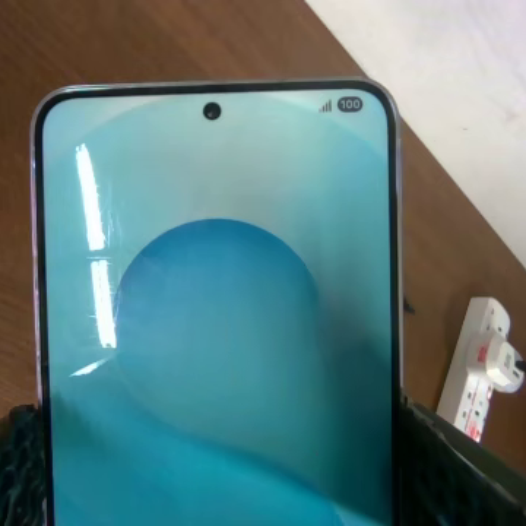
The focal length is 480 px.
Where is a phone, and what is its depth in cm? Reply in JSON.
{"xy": [216, 187], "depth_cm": 9.2}
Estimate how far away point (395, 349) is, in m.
0.090
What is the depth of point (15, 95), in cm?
31.3
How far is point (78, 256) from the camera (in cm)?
9.2
